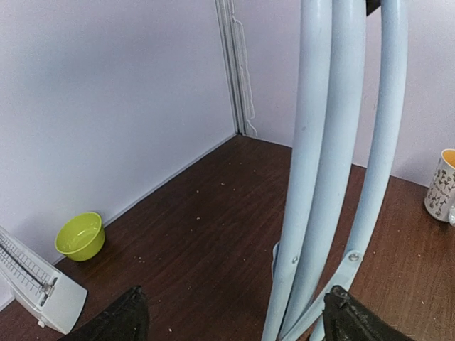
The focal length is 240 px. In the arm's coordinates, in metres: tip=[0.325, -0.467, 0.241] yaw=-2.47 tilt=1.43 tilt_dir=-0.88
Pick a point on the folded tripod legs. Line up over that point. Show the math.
Folded tripod legs: at (320, 163)
Going straight down, the gripper lands: below the image
Gap right in the image ≈ 0.045 m
Gap up in the image ≈ 0.045 m
Image right, in the arm's axes = (cos(yaw), sin(yaw)) = (cos(-2.47), sin(-2.47)) = (-0.783, -0.622)
Image up, in the arm's axes = (-sin(yaw), cos(yaw)) = (0.622, -0.783)
Move = gap right · image right + gap up · image up = 0.045 · (-0.783, -0.622) + 0.045 · (0.622, -0.783) = (-0.007, -0.063) m
Goal = tip + move = (0.325, -0.467) + (-0.007, -0.063) = (0.318, -0.530) m
Distance to move = √((-0.007)² + (-0.063)²) = 0.063 m
Lined up already (within 0.02 m)? 0.063 ≥ 0.02, so no
